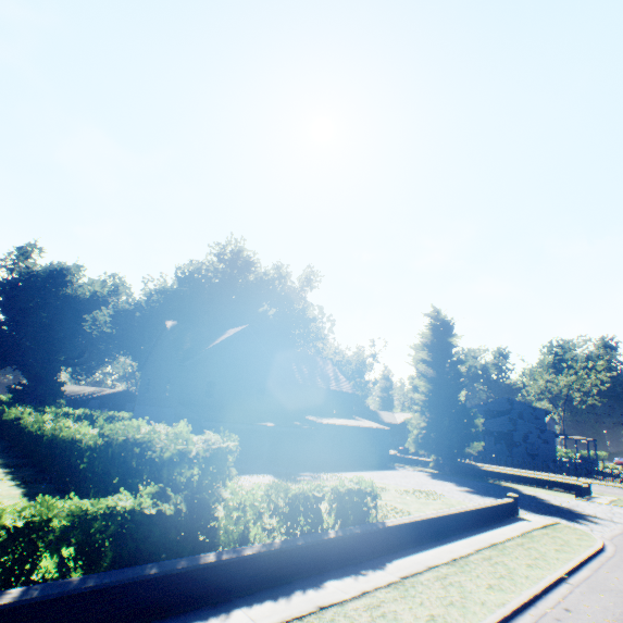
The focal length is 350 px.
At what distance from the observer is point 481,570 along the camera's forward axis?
29.9 ft

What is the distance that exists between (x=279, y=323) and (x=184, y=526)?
3539 centimetres

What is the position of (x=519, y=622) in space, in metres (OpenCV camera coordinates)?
(4.21, 6.35, 6.91)

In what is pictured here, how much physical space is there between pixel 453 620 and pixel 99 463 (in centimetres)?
1089

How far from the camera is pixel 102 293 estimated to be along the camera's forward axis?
59.0m

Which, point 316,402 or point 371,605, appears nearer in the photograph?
point 371,605

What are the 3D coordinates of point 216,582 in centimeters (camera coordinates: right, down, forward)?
(-185, 531, 653)

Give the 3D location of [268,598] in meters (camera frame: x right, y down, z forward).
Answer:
(-0.87, 5.71, 6.64)

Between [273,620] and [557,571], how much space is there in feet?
28.1

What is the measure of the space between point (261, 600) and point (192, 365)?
22632mm

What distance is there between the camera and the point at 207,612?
235 inches

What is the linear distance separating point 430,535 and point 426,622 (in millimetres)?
5634

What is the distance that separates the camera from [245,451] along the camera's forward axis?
29.2m

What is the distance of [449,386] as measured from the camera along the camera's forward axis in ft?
109

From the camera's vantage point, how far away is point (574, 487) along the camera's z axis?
78.6 feet

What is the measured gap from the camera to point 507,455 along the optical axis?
4736cm

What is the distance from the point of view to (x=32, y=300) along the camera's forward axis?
56.7 m

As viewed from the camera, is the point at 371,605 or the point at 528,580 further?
the point at 528,580

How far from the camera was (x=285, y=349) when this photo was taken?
132 ft

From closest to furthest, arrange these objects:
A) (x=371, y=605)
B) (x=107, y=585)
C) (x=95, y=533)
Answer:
1. (x=107, y=585)
2. (x=95, y=533)
3. (x=371, y=605)

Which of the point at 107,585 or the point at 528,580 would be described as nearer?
the point at 107,585

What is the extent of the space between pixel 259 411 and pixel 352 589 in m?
23.7

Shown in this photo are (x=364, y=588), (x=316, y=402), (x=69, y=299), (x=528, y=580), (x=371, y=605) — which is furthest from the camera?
(x=69, y=299)
